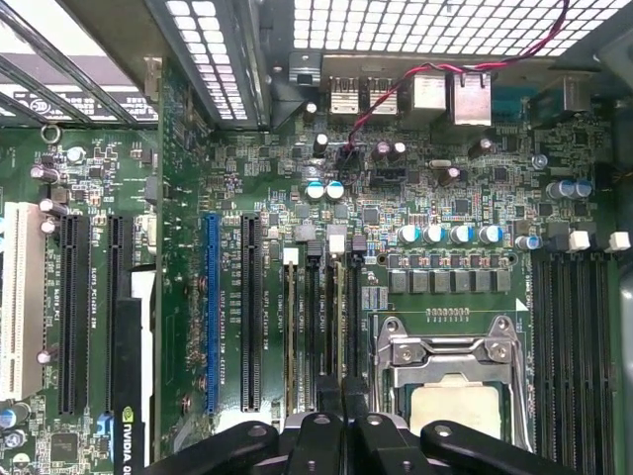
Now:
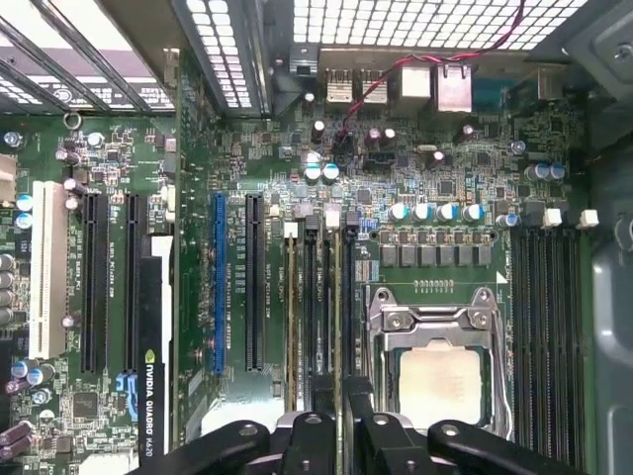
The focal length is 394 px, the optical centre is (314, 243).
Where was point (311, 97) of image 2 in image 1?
[313, 108]
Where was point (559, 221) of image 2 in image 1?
[586, 244]
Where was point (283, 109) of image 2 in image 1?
[282, 120]
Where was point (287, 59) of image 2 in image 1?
[286, 67]
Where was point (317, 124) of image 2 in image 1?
[320, 137]
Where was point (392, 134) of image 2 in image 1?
[402, 148]
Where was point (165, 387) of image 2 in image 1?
[145, 450]
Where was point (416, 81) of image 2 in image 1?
[430, 91]
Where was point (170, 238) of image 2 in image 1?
[152, 275]
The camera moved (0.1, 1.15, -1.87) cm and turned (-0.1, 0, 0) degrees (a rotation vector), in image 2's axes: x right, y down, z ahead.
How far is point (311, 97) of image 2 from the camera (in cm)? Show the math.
In image 1: (313, 108)
Lens distortion: small
Corrected for the turn = (313, 108) rotated by (0.1, 0, 0) degrees = (313, 107)
Disparity in y = 107 - 97 = 10 px
Pixels from centre = 107 - 243 = -136 px
Depth = (focal length · move down - pixels from centre · move ahead) / disparity = (394 · 1.15 - (-136) · (-1.87)) / 10 = (453.1 - 254.32) / 10 = 198.78 / 10 = 19.9 cm
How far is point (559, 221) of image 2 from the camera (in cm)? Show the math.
In image 1: (586, 244)
Lens distortion: small
Corrected for the turn = (586, 244) rotated by (0.1, 0, 0) degrees = (586, 243)
Disparity in x = 586 - 559 = 27 px
Pixels from centre = 586 - 314 = 272 px
Depth = (focal length · move right - pixels from centre · move ahead) / disparity = (394 · 0.1 - 272 · (-1.87)) / 27 = (39.4 - (-508.64)) / 27 = 548.04 / 27 = 20.3 cm
